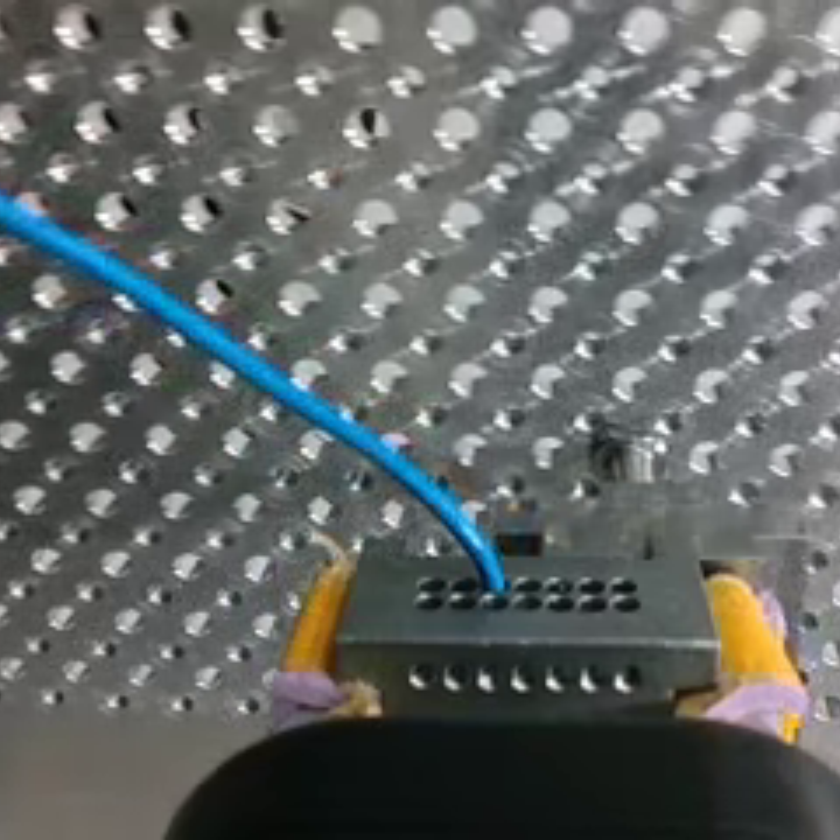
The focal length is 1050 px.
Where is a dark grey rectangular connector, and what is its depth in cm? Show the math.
Pixel: (589, 642)
Edge pixels: (345, 625), (715, 647)
Span in the image = √((715 − 345)² + (647 − 625)²) = 371 px
True span ≈ 4.2 cm
Distance = focal length × true span / span in the image = 1050 × 4.2 / 371 = 11.9 cm
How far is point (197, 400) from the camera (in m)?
0.265
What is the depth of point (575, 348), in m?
0.250
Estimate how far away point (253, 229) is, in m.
0.242
